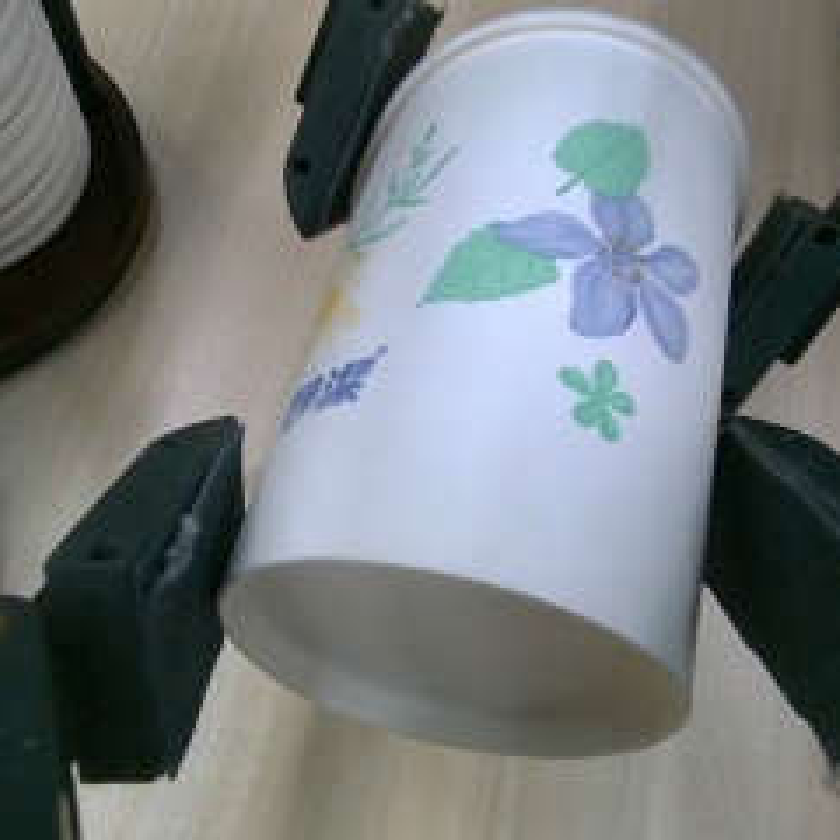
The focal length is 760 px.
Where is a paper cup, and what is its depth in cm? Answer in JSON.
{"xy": [460, 593], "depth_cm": 7.1}
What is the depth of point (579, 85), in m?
0.10
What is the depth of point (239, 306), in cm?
18.3
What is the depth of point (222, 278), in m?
0.19
